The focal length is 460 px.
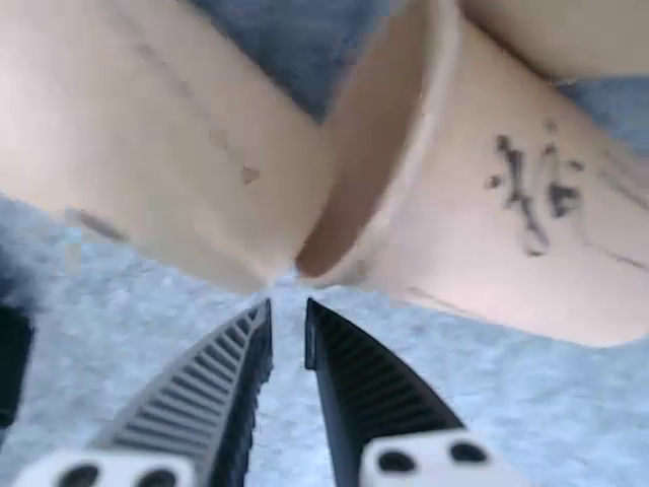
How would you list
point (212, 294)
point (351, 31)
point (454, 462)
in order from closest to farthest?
point (454, 462), point (351, 31), point (212, 294)

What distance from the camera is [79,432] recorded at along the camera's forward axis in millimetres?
209

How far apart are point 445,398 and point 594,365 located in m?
0.064

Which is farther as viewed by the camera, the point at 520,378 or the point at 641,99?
the point at 520,378

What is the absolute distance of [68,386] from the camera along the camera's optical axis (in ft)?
0.653

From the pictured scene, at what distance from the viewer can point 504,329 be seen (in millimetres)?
188

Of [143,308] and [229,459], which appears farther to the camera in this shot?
[143,308]

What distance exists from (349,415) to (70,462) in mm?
48

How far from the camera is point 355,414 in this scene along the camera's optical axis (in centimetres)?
8.9

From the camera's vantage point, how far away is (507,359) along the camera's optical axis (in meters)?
0.195

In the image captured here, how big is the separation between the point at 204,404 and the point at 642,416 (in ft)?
0.690

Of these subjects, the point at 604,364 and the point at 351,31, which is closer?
the point at 351,31

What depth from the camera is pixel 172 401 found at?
0.293 feet

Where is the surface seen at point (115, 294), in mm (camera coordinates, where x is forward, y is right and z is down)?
(182, -82, 20)

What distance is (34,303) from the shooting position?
18.3 cm

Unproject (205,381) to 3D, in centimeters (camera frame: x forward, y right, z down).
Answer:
(9.6, -2.4, 2.9)

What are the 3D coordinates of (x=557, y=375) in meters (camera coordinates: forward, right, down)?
(0.198, 0.101, 0.056)

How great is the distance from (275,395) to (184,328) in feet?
0.165

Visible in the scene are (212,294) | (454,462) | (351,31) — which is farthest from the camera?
(212,294)

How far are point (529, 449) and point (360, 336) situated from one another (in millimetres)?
152

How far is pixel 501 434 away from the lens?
0.690ft

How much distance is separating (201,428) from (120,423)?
0.014m

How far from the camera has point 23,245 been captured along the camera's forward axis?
0.173 m
